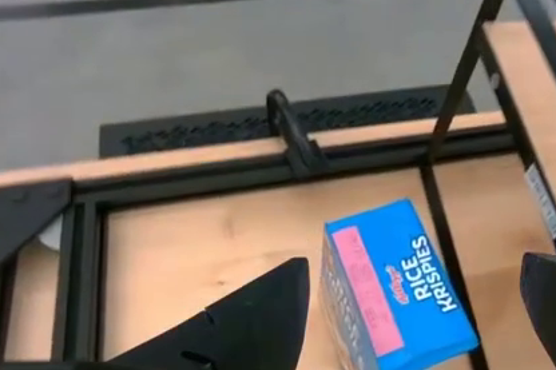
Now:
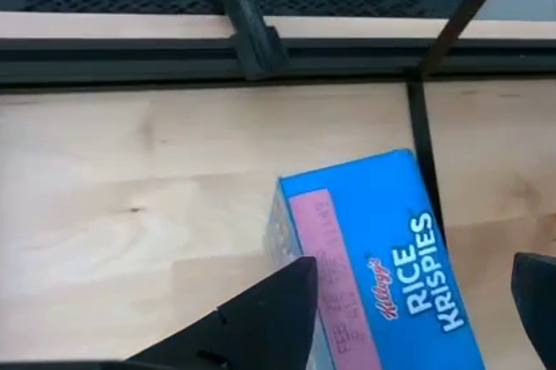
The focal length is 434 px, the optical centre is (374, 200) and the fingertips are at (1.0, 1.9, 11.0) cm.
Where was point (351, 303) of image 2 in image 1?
[376, 295]
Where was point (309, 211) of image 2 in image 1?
[345, 240]
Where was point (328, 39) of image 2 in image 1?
[355, 143]
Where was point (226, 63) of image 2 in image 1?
[282, 169]
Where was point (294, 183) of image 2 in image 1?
[335, 226]
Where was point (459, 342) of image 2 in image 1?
[453, 319]
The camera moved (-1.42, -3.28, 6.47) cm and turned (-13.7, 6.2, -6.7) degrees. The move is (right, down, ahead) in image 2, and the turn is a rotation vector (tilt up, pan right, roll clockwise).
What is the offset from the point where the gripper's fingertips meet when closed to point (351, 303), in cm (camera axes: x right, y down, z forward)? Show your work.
Same point in image 1: (376, 295)
Lens distortion: small
Corrected for the turn = (376, 295) rotated by (13.7, -6.2, 6.7) degrees = (324, 187)
Parallax in y = 187 - 303 = -116 px
Pixels from centre = 187 - 200 = -13 px
Depth = (focal length * move down - pixels from centre * move ahead) / parallax = (434 * (-3.28) - (-13) * 6.47) / (-116) = (-1423.52 - (-84.11)) / (-116) = -1339.41 / (-116) = 11.5 cm
Right of the camera = (x - centre x) * depth / focal length = (351 - 374) * 11.5 / 434 = -0.6 cm
Down from the camera = (y - centre y) * depth / focal length = (303 - 200) * 11.5 / 434 = 2.7 cm
Offset = (right, down, depth) - fingertips = (-0.6, 2.7, 11.5) - (1.0, 1.9, 11.0) = (-1.6, 0.8, 0.5) cm
Would closing now pinch that exact spot? maybe
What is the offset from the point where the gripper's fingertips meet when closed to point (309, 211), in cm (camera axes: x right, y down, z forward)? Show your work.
Same point in image 1: (345, 240)
Lens distortion: small
Corrected for the turn = (345, 240) rotated by (13.7, -6.2, 6.7) degrees = (298, 129)
Parallax in y = 129 - 211 = -82 px
Pixels from centre = 129 - 200 = -71 px
Depth = (focal length * move down - pixels from centre * move ahead) / parallax = (434 * (-3.28) - (-71) * 6.47) / (-82) = (-1423.52 - (-459.37)) / (-82) = -964.15 / (-82) = 11.8 cm
Right of the camera = (x - centre x) * depth / focal length = (309 - 374) * 11.8 / 434 = -1.8 cm
Down from the camera = (y - centre y) * depth / focal length = (211 - 200) * 11.8 / 434 = 0.3 cm
Offset = (right, down, depth) - fingertips = (-1.8, 0.3, 11.8) - (1.0, 1.9, 11.0) = (-2.8, -1.6, 0.8) cm
Would closing now pinch that exact spot? maybe
